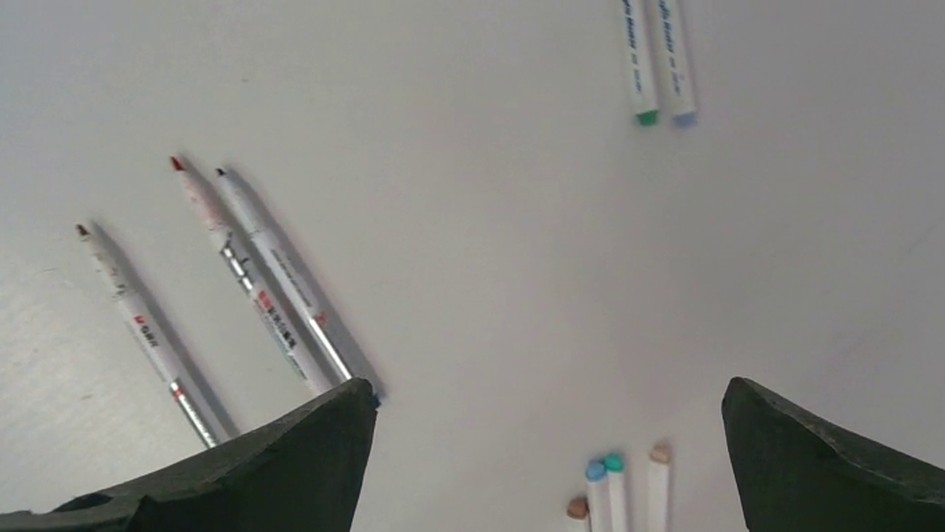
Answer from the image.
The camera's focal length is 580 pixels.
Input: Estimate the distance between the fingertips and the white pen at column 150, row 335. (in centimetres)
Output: 20.8 cm
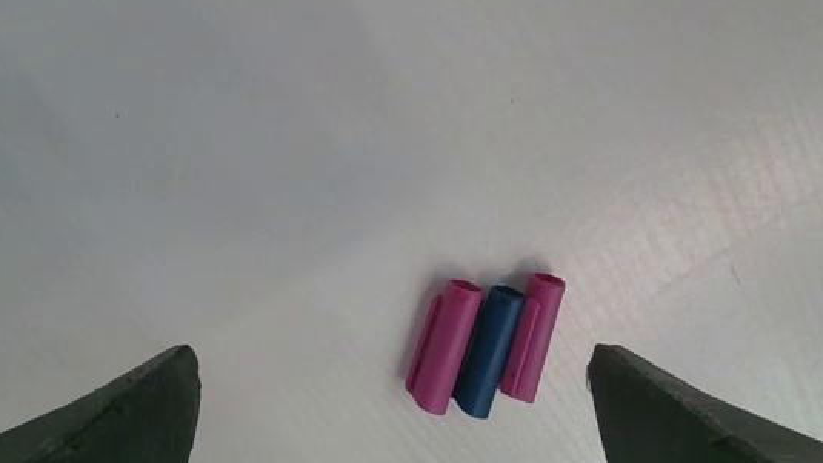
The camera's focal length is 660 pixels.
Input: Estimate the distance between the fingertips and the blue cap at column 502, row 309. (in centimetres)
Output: 5.9 cm
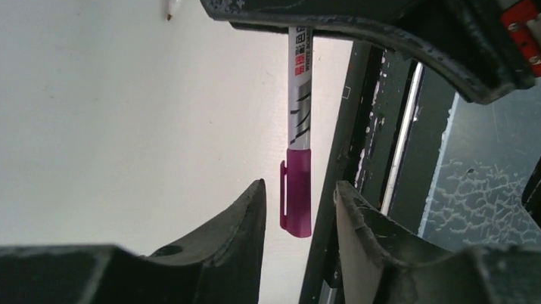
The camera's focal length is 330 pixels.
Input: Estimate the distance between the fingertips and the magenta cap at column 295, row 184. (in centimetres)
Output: 0.6 cm
